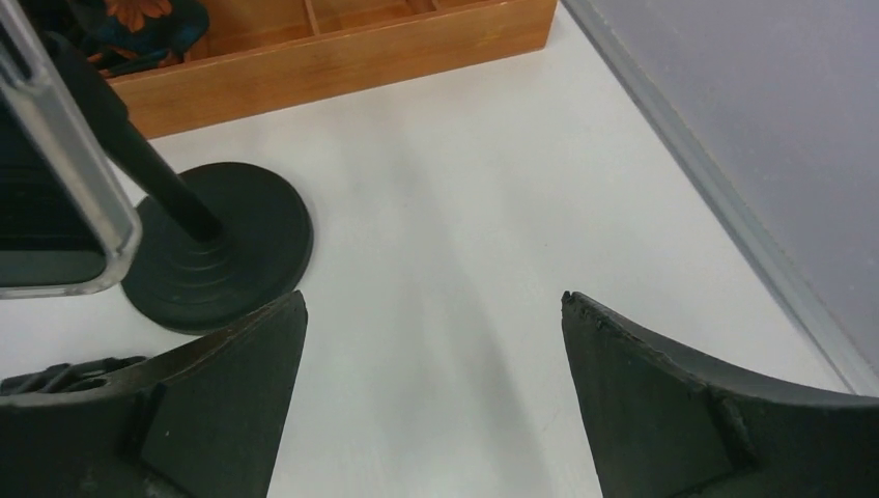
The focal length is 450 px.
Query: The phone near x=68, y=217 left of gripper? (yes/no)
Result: yes
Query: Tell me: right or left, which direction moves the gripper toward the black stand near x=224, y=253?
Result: left
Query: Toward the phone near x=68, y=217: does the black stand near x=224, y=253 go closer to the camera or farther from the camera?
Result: closer
